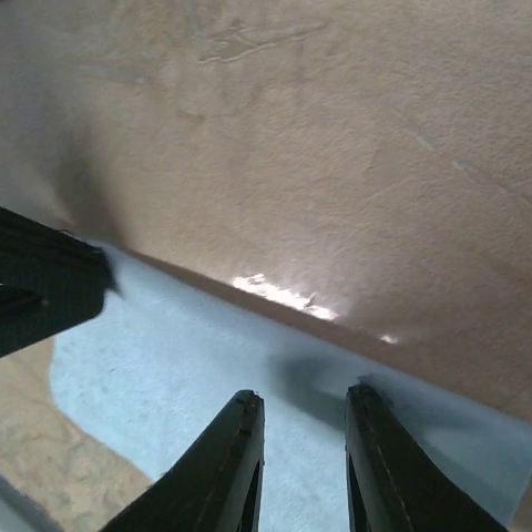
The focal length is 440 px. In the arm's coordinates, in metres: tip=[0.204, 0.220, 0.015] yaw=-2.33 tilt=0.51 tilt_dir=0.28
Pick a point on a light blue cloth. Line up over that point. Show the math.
Light blue cloth: pixel (143, 374)
Where the gripper would land: (319, 400)
Offset right in the image ≈ -0.057 m
Offset up in the image ≈ -0.006 m (measured in the arm's xy plane; from this camera angle, the point appears above the landing spot)
Image right, in the arm's axes = (cos(yaw), sin(yaw)) = (cos(-2.33), sin(-2.33)) = (-0.688, -0.725)
Image up, in the arm's axes = (-sin(yaw), cos(yaw)) = (0.725, -0.688)
Move = offset right × image right + offset up × image up = -0.057 × (-0.688, -0.725) + (-0.006) × (0.725, -0.688) = (0.035, 0.045) m
Goal = tip + move = (0.204, 0.220) + (0.035, 0.045) = (0.239, 0.265) m
Distance to move = √(0.035² + 0.045²) = 0.057 m
Already lined up (within 0.02 m)? 0.057 ≥ 0.02, so no
